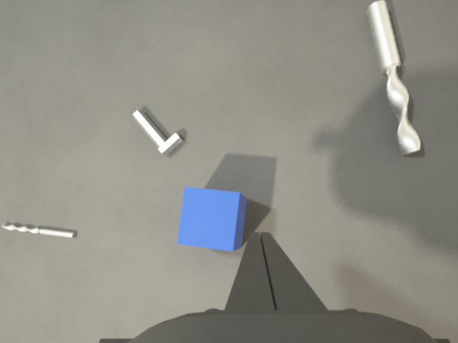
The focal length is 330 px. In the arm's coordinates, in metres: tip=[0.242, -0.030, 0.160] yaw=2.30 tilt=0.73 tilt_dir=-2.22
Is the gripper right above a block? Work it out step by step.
Block: at (212, 218)
Spot straight below the gripper: (268, 233)
Gap right in the picture ≈ -0.030 m
Gap up in the picture ≈ 0.009 m
Picture right, in the arm's axes = (cos(yaw), sin(yaw)) = (cos(2.30), sin(2.30)) = (-0.666, 0.746)
Picture up, in the arm's axes = (-sin(yaw), cos(yaw)) = (-0.746, -0.666)
Move = gap right × picture right + gap up × picture up = -0.030 × (-0.666, 0.746) + 0.009 × (-0.746, -0.666) = (0.013, -0.028) m
New position = tip + move = (0.242, -0.030) + (0.013, -0.028) = (0.255, -0.058) m
Length of the move = √(0.013² + (-0.028)²) = 0.031 m
Lined up (within 0.02 m)? 0.031 ≥ 0.02, so no
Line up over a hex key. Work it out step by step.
Hex key: at (157, 134)
Spot straight below the gripper: (268, 233)
Gap right in the picture ≈ -0.075 m
Gap up in the picture ≈ 0.069 m
Picture right, in the arm's axes = (cos(yaw), sin(yaw)) = (cos(2.30), sin(2.30)) = (-0.666, 0.746)
Picture up, in the arm's axes = (-sin(yaw), cos(yaw)) = (-0.746, -0.666)
Move = gap right × picture right + gap up × picture up = -0.075 × (-0.666, 0.746) + 0.069 × (-0.746, -0.666) = (-0.002, -0.102) m
New position = tip + move = (0.242, -0.030) + (-0.002, -0.102) = (0.240, -0.132) m
Length of the move = √((-0.002)² + (-0.102)²) = 0.102 m
Lined up already (within 0.02 m)? 0.102 ≥ 0.02, so no
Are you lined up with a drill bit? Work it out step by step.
Drill bit: at (390, 68)
Spot straight below the gripper: (268, 233)
Gap right in the picture ≈ 0.076 m
Gap up in the picture ≈ 0.101 m
Picture right, in the arm's axes = (cos(yaw), sin(yaw)) = (cos(2.30), sin(2.30)) = (-0.666, 0.746)
Picture up, in the arm's axes = (-sin(yaw), cos(yaw)) = (-0.746, -0.666)
Move = gap right × picture right + gap up × picture up = 0.076 × (-0.666, 0.746) + 0.101 × (-0.746, -0.666) = (-0.126, -0.011) m
New position = tip + move = (0.242, -0.030) + (-0.126, -0.011) = (0.116, -0.041) m
Length of the move = √((-0.126)² + (-0.011)²) = 0.126 m
Lined up (within 0.02 m)? 0.126 ≥ 0.02, so no
